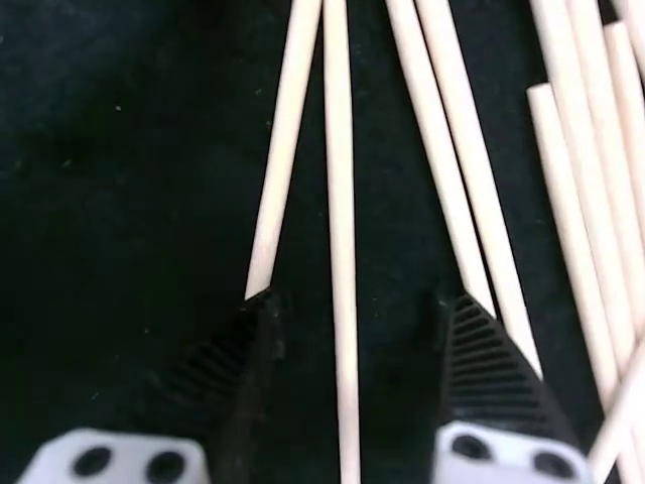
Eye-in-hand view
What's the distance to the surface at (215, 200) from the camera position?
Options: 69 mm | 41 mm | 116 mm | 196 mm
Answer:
116 mm
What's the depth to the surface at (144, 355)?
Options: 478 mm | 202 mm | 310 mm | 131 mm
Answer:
131 mm
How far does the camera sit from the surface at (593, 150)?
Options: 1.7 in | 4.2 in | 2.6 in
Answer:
4.2 in
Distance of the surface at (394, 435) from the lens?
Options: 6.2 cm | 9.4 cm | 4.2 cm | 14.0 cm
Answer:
14.0 cm
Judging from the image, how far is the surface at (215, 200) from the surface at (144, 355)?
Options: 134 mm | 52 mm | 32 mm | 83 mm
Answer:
52 mm
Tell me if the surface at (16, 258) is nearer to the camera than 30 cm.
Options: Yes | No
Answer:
Yes
